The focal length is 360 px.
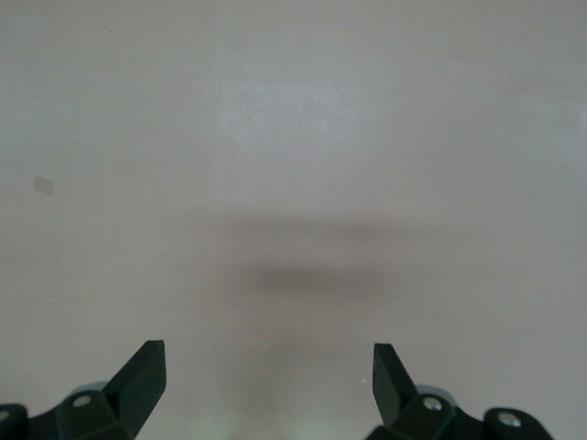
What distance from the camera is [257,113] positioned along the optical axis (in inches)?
21.17

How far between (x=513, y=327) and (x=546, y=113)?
34.6cm

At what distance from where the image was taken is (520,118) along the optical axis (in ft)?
1.740

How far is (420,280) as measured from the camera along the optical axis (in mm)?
578

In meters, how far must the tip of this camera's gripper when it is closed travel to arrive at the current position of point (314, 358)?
0.478

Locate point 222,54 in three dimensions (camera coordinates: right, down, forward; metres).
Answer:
(-0.109, -0.248, 0.524)

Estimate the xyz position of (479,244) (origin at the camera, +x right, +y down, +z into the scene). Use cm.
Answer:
(29.4, 3.7, 56.5)

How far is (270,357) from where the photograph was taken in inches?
23.92

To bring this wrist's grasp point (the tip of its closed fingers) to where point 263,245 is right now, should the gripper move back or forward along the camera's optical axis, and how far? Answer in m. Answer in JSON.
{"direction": "forward", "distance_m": 0.410}

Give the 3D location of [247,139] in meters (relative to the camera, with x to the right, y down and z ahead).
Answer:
(-0.075, -0.125, 0.545)

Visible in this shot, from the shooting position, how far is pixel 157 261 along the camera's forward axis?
1.909 ft

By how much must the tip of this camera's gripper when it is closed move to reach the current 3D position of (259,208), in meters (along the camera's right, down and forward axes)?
(-0.047, -0.080, 0.399)

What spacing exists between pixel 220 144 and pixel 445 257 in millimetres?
399

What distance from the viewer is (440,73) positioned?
522 mm

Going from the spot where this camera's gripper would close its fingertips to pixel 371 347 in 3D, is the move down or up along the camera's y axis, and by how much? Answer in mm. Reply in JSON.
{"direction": "down", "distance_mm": 155}

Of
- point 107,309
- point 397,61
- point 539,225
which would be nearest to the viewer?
point 397,61

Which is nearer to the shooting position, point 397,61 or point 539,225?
point 397,61

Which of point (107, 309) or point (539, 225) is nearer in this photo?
point (539, 225)

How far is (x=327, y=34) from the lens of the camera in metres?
0.516

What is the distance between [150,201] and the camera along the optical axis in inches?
22.23

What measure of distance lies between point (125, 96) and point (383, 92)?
15.43 inches

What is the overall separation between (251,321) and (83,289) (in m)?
0.290

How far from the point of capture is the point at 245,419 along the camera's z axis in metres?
0.630

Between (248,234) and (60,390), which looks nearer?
(248,234)

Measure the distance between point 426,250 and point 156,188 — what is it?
0.442 metres

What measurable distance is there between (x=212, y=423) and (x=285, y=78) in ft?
1.977

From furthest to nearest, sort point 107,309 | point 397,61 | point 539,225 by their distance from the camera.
point 107,309 > point 539,225 > point 397,61
